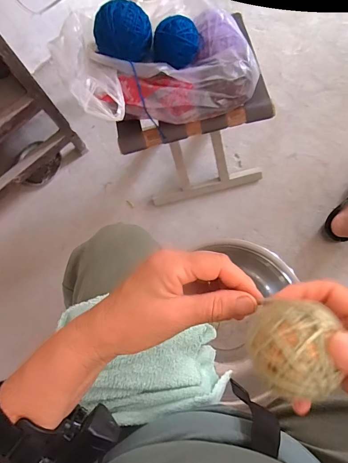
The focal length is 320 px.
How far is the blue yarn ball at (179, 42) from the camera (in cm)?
53.5
